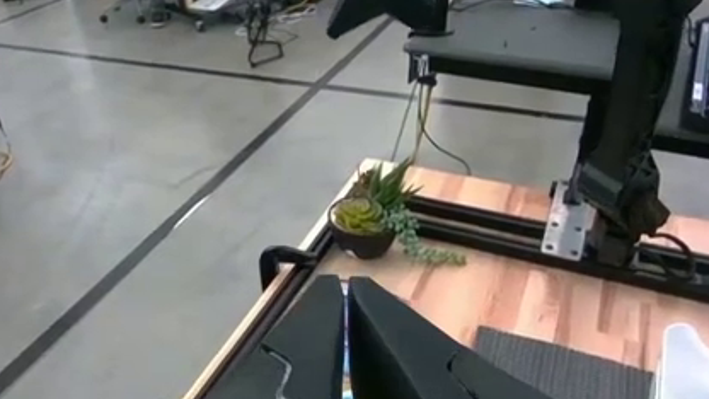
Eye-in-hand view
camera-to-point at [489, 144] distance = 2.72 m
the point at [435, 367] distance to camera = 0.07 m
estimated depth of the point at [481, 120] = 2.91 m
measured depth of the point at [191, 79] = 3.48 m
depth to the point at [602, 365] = 0.65 m
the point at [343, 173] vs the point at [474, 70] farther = The point at [343, 173]
